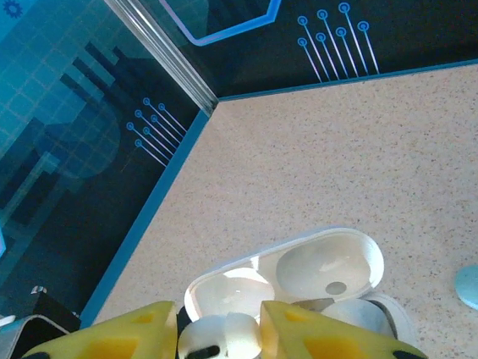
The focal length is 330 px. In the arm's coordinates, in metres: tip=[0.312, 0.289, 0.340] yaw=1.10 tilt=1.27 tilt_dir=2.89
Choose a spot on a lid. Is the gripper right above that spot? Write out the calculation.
Lid: at (335, 263)
Where the gripper would land: (218, 318)
Offset right in the image: about 0.033 m
Offset up in the image: about 0.010 m
Image right, in the arm's axes = (cos(yaw), sin(yaw)) = (cos(1.10), sin(1.10)) = (0.454, 0.891)
Image up, in the arm's axes = (-sin(yaw), cos(yaw)) = (-0.891, 0.454)
Move = offset right * image right + offset up * image up = 0.033 * (0.454, 0.891) + 0.010 * (-0.891, 0.454) = (0.006, 0.034) m
New position = tip + move = (0.312, 0.289) + (0.006, 0.034) = (0.318, 0.323) m
Length of the move = sqrt(0.006^2 + 0.034^2) = 0.035 m
Lined up (within 0.02 m)? 0.035 >= 0.02, so no
